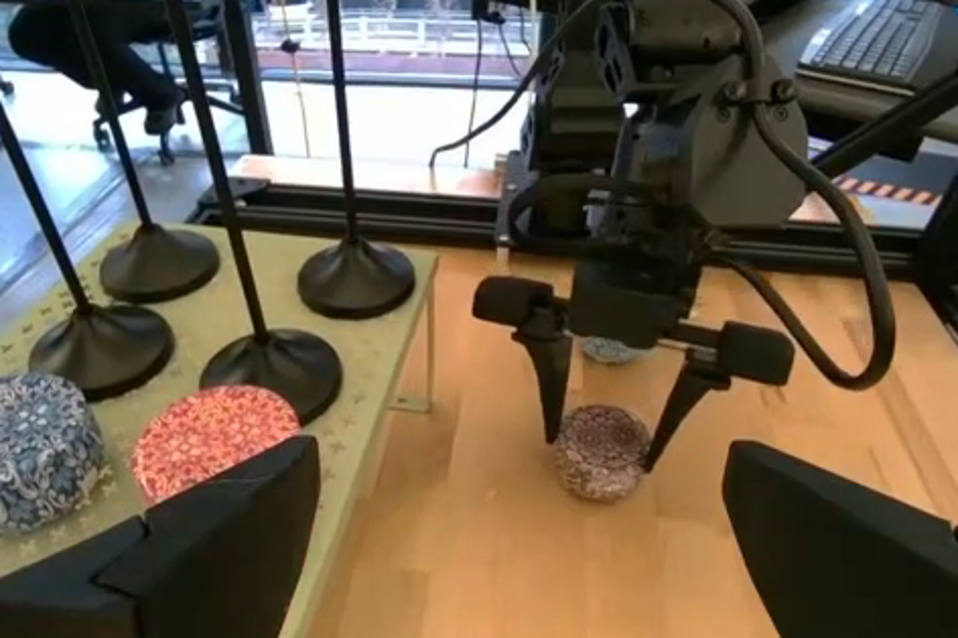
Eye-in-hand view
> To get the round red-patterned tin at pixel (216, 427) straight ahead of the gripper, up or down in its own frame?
down
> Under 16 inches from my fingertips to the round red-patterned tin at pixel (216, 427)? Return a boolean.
true
